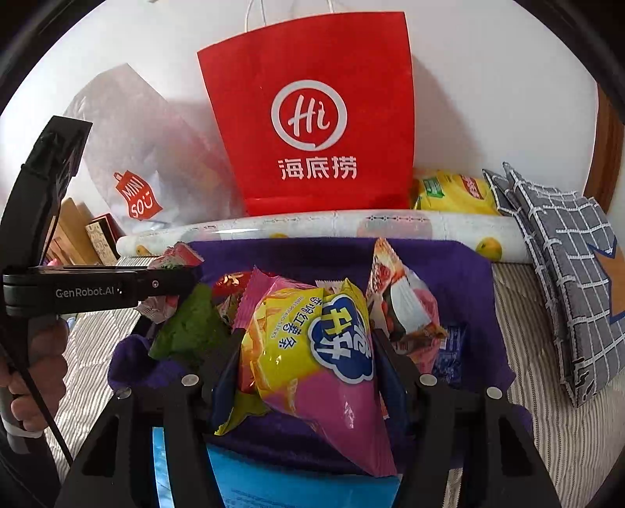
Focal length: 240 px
- Camera-wise, the red paper bag at 312,129 or the point at 187,332, which is closer?
- the point at 187,332
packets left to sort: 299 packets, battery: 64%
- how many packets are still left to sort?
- there are 299 packets left to sort.
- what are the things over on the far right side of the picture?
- grey checkered cushions
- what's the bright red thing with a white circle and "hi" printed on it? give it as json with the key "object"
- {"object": "paper shopping bag"}
- depth from camera for the yellow chip bag at 453,192
- 0.272 m
- Let me know the depth of the red pack at 231,281.
- 0.207 m
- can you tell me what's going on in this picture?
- a black genrobot gripper is in front of a purple fabric bin full of colorful snack packets, with shopping bags, a long roll and checkered cushions around it.
